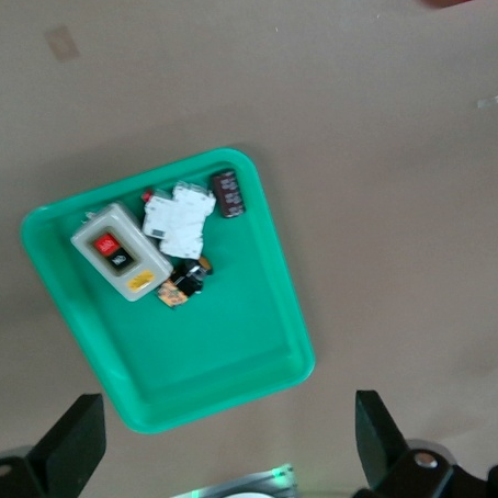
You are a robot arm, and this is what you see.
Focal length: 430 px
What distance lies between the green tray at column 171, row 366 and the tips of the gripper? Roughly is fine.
43 centimetres.

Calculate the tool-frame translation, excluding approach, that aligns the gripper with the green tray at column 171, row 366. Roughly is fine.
Left: 11 centimetres, down: 14 centimetres.

